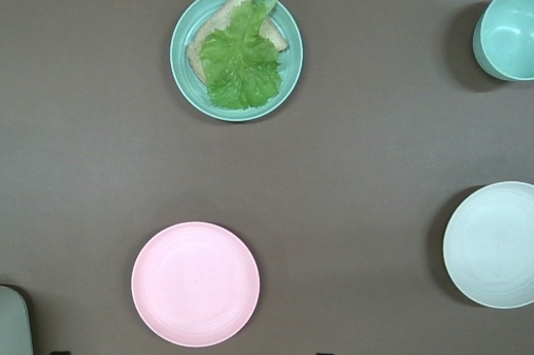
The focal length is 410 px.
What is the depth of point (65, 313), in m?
0.67
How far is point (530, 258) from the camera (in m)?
0.63
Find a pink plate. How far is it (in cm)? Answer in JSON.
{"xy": [195, 283], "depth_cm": 65.5}
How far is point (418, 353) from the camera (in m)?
0.66
